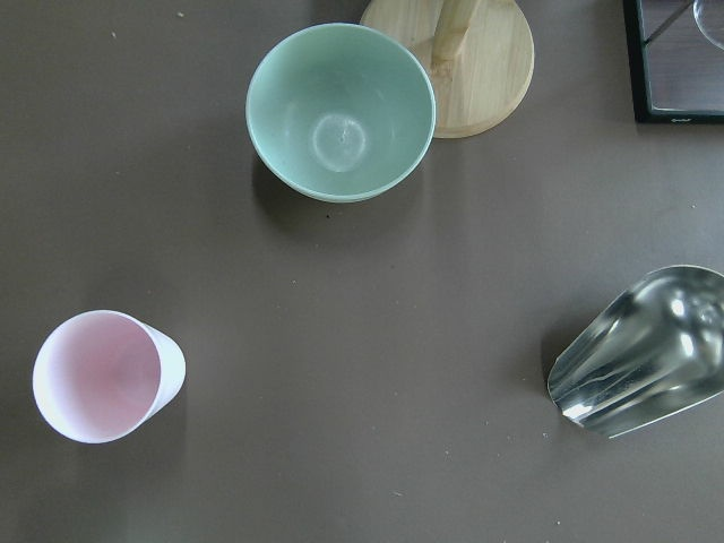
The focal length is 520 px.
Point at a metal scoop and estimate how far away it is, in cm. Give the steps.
Position in the image: (645, 362)
Edge pixels: (619, 295), (669, 415)
Size in pixels = sqrt((669 - 619)**2 + (415 - 295)**2) = 130 px
Actual size ~ 9.4 cm
Distance = focal length * actual size / size in pixels = 520 * 9.4 / 130 = 37.6 cm
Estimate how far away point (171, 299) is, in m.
0.399
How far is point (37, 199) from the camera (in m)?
0.406
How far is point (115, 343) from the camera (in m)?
0.377
